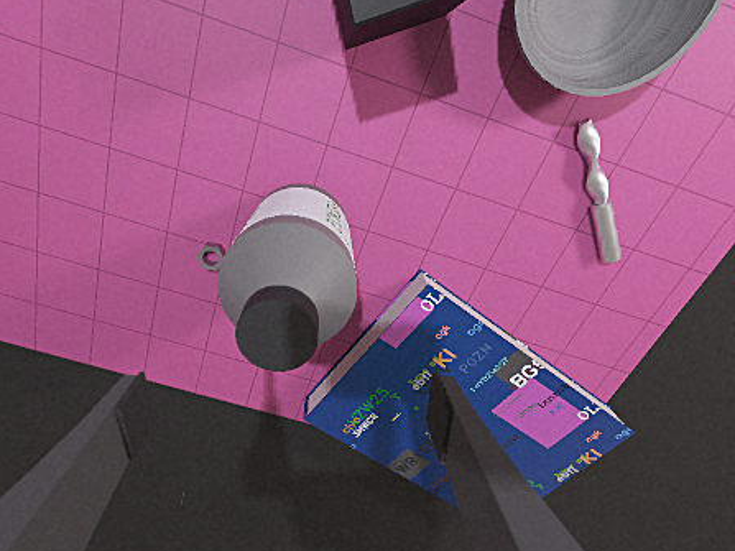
lateral delta fingertips to the bowl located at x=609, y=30
No need to be exact. 156 millimeters right
What's the approach distance from the fingertips to the bottle? No need to be exact. 51 millimeters
Left/right offset of the drill bit with respect to the end effector? No need to be exact. 173 millimeters right
If the hand keeps moving straight where it points, how far until the fingertips are level with the drill bit? No need to be exact. 153 millimeters
Relative to the gripper, how far over to the left or right is the book? No need to be exact. 126 millimeters right
